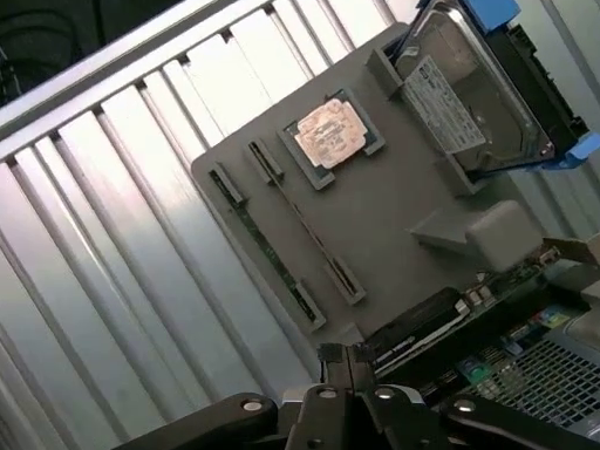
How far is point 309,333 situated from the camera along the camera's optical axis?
0.37 meters

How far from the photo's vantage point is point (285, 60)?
370 millimetres

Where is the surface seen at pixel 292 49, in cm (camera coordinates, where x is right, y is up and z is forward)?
(-0.6, 14.2, 37.1)

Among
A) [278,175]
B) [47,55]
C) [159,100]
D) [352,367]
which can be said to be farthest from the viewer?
[47,55]

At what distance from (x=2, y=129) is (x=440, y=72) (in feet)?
1.11

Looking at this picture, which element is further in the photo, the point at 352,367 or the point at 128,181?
the point at 128,181

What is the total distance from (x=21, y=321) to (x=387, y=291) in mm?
296

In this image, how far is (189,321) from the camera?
1.235ft

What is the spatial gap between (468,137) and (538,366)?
0.515ft

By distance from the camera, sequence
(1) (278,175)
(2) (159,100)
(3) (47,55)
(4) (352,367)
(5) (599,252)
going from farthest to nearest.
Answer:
(3) (47,55), (2) (159,100), (1) (278,175), (5) (599,252), (4) (352,367)

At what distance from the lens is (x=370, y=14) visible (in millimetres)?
367

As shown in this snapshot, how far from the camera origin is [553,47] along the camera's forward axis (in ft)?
1.21

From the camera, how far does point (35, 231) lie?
376 mm

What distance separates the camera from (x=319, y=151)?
1.150 feet

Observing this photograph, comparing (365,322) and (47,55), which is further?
(47,55)

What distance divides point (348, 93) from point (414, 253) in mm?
136

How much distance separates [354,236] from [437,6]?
18.3 cm

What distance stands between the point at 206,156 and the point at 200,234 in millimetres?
63

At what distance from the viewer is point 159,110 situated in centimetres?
37.4

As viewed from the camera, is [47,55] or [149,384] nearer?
[149,384]

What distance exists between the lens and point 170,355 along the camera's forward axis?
378mm

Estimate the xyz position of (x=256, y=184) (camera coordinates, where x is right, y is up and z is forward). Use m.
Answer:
(-0.034, 0.032, 0.365)

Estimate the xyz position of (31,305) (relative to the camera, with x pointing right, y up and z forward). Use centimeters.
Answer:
(-21.7, -6.5, 37.8)
